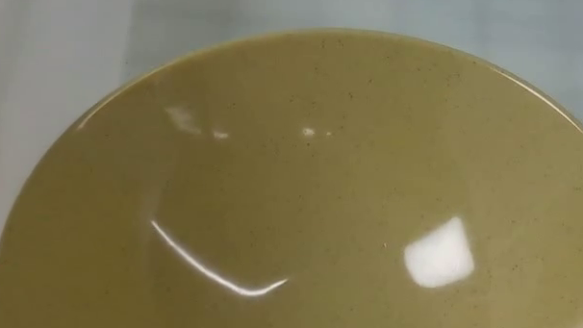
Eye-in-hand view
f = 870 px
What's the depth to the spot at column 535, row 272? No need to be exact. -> 334 millimeters
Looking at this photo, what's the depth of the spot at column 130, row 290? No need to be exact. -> 334 millimeters
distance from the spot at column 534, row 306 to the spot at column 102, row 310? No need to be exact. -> 159 millimeters
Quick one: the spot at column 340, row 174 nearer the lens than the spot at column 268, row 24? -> yes
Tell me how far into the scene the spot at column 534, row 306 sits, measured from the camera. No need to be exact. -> 326 millimeters
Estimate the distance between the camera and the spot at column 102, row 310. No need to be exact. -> 317 millimeters
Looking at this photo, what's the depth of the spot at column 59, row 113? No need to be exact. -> 381 millimeters
